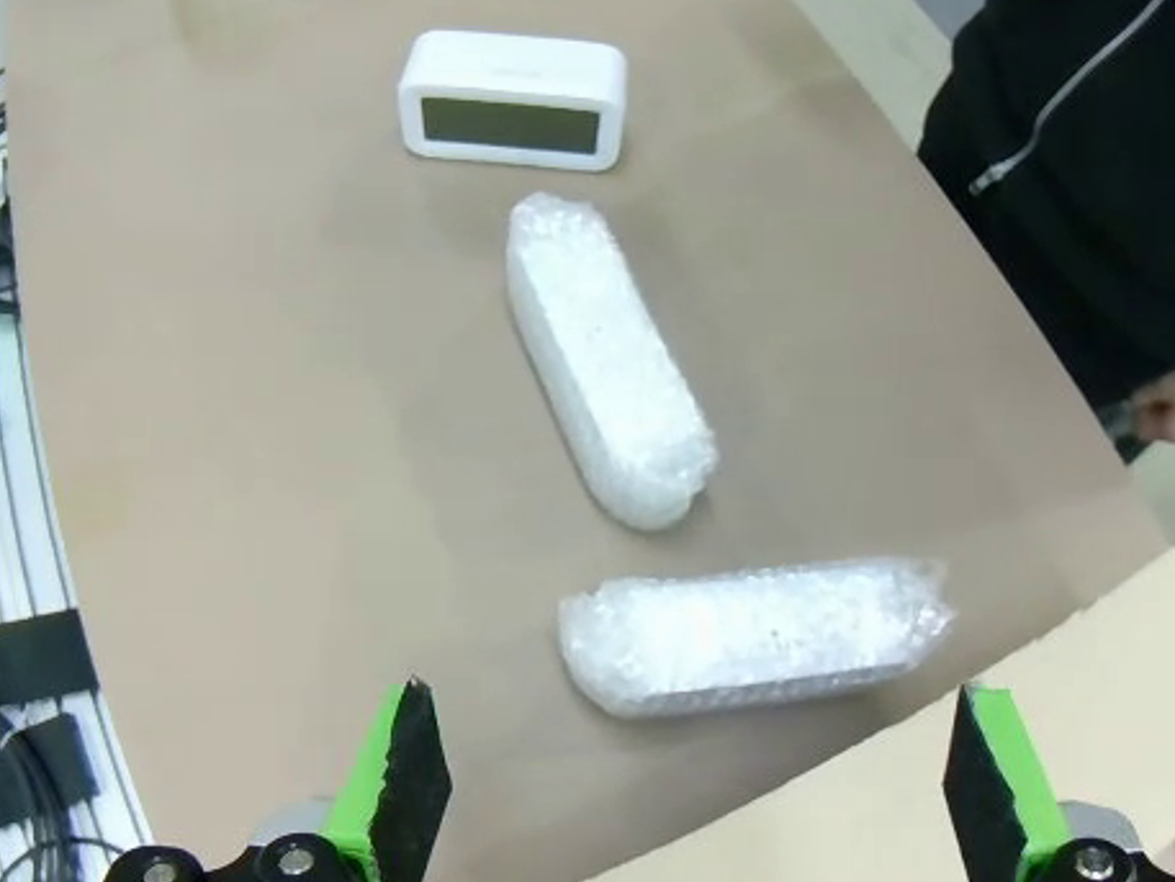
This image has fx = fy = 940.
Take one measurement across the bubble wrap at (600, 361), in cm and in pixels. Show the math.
Actual size ≈ 18.0 cm
Endpoints: (522, 202), (677, 518)
Size in pixels = √((677 - 522)² + (518 - 202)²) = 352 px
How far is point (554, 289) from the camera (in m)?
0.451
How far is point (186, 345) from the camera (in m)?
0.500
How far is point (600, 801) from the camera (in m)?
0.431
